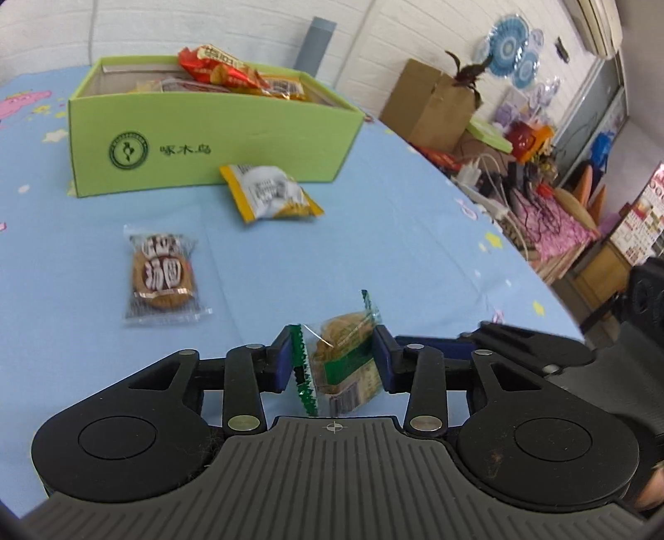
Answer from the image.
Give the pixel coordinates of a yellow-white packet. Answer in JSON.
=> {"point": [270, 193]}
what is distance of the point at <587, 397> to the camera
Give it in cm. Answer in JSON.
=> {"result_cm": 9.6}
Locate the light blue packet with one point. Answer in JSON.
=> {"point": null}
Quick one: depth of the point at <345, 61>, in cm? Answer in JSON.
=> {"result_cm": 74.6}
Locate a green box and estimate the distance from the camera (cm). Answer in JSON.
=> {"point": [208, 146], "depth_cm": 23.9}
